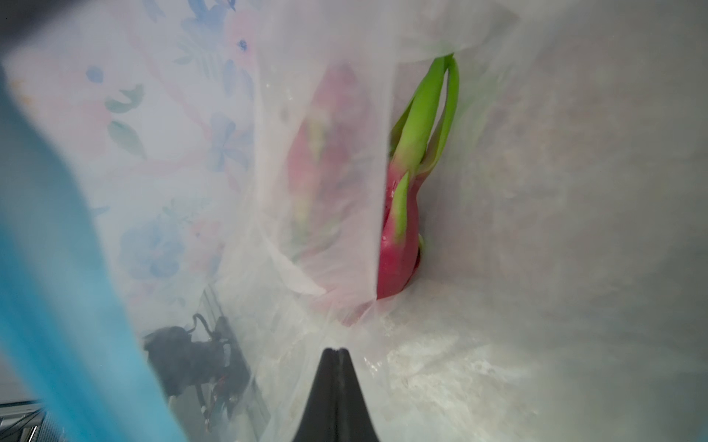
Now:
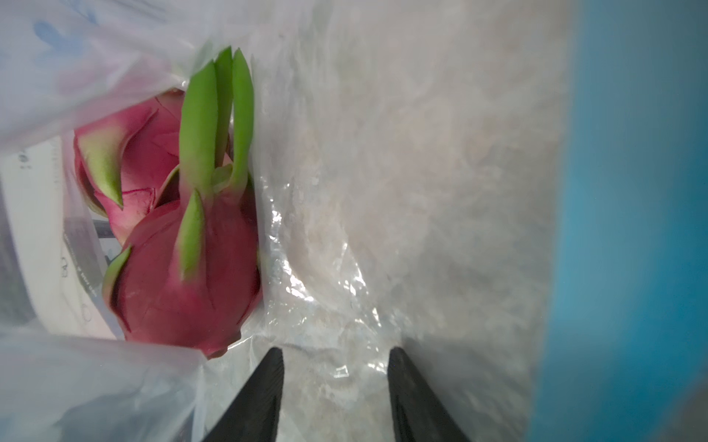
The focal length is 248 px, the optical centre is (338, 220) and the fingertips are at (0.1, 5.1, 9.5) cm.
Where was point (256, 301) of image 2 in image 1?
[414, 275]
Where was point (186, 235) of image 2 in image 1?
[400, 207]
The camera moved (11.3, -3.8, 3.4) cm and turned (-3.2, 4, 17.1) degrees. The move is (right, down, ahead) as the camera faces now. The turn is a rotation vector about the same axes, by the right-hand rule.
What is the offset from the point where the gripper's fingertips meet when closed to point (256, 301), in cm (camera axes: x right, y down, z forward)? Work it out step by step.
Same point in image 1: (414, 275)
Lens distortion: small
Without the rotation = (414, 275) rotated by (3.2, -4, -17.1) degrees = (405, 238)
Disparity in x = 405 − 256 = 149 px
Pixels from centre = 405 − 338 = 67 px
Depth = (focal length × move right − pixels from centre × move ahead) / disparity = (248 × 11.3 − 67 × 3.4) / 149 = (2802.4 − 227.8) / 149 = 2574.6 / 149 = 17.3 cm
Right of the camera ≈ -5.7 cm
Down from the camera ≈ 5.2 cm
Offset = (right, down, depth) − fingertips = (-5.7, 5.2, 17.3) − (0.1, 5.1, 9.5) = (-5.8, 0.1, 7.8) cm
Would closing now pinch that exact spot? no
